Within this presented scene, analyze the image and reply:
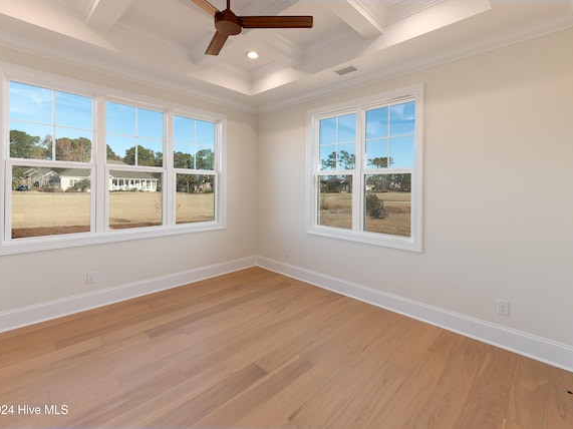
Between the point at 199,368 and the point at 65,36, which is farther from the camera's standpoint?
the point at 65,36

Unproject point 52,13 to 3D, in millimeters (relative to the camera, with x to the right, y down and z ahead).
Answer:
(-2045, -1766, 2559)

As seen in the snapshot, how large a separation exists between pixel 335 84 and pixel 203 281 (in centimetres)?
326

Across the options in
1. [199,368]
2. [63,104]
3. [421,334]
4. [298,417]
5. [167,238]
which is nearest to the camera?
[298,417]

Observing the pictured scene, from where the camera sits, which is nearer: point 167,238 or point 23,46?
point 23,46

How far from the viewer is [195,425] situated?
1.66 metres

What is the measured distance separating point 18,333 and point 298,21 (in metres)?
3.63

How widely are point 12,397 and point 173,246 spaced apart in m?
2.17

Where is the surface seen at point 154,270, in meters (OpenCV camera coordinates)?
(-1.71, 0.73, 3.73)

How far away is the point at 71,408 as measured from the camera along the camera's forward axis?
5.88 ft

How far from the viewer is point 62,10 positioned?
2.60 m

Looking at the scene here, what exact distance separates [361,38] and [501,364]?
3190mm

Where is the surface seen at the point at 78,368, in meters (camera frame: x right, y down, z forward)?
(-1.55, 1.16, 2.18)

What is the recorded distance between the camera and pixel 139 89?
3498 mm

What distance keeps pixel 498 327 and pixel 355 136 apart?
2.52m

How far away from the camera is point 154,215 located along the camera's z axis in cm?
383

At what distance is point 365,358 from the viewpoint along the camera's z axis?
2.27m

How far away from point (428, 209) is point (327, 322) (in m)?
1.57

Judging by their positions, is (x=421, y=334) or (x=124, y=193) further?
(x=124, y=193)

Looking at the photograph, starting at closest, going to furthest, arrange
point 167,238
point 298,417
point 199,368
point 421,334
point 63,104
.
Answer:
point 298,417 < point 199,368 < point 421,334 < point 63,104 < point 167,238

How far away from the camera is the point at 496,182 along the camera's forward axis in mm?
2399

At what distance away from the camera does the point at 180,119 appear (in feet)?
13.0

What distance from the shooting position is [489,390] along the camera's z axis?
73.4 inches
